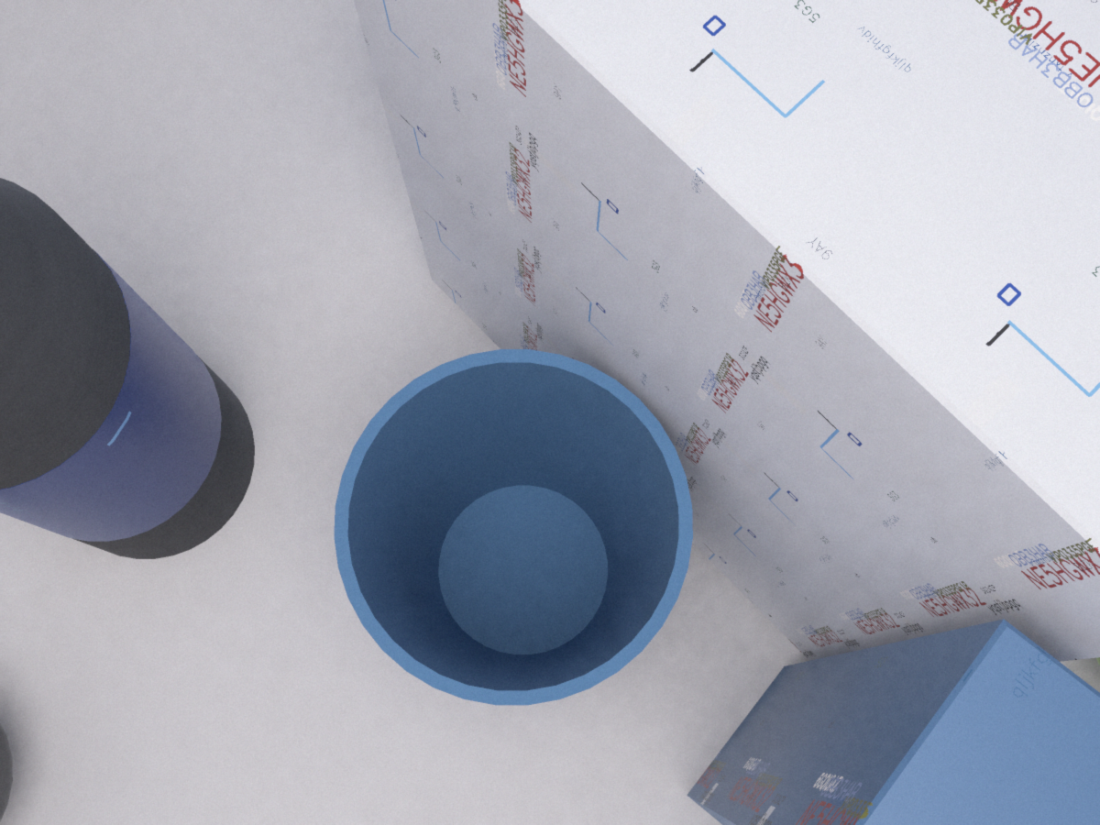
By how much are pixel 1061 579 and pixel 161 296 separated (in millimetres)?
291

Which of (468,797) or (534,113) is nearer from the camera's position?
(534,113)

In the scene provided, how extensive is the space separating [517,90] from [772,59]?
0.05 m

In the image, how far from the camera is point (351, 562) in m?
0.28

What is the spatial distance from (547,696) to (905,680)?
0.08m

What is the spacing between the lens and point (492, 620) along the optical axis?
1.200 ft

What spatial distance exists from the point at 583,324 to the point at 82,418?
0.345 feet

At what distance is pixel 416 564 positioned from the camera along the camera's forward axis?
342mm

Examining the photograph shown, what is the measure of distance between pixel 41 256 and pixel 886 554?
16.2cm

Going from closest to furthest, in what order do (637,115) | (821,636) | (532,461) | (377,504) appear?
(637,115), (377,504), (821,636), (532,461)

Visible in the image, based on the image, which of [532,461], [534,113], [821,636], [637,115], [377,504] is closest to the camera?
[637,115]

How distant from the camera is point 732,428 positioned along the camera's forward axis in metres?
0.25

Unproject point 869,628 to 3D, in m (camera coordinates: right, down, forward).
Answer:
(0.070, 0.047, 0.283)

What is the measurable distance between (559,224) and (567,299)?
0.127 ft

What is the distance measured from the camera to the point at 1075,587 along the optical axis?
17.5cm

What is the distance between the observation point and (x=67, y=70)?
1.342ft

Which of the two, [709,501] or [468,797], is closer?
[709,501]

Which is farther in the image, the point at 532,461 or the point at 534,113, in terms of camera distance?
the point at 532,461

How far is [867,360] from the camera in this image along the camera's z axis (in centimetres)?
17.4

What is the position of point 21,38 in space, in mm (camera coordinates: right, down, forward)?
(-168, -119, 412)

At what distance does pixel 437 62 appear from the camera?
0.23 metres

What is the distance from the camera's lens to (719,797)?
30.5 centimetres

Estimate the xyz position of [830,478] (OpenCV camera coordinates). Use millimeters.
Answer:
(49, 12, 225)
